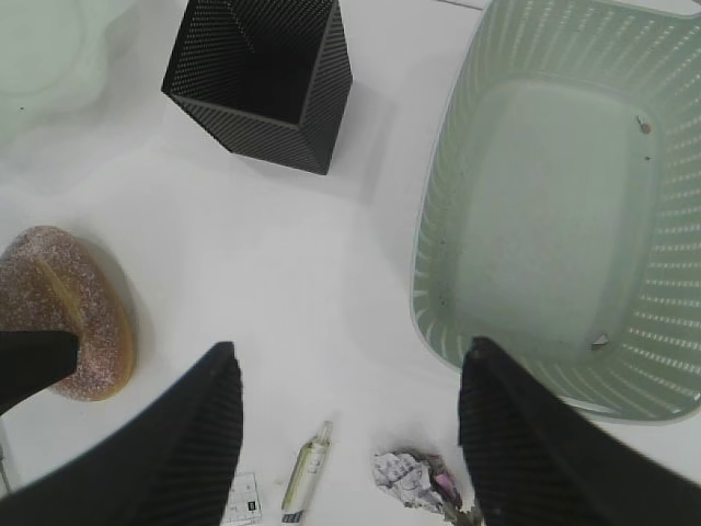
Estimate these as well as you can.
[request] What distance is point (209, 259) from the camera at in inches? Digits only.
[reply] 14.3
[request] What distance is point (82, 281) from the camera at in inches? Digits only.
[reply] 12.5
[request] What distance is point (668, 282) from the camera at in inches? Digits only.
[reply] 12.3
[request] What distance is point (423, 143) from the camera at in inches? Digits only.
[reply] 14.2
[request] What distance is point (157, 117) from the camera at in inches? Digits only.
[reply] 14.9
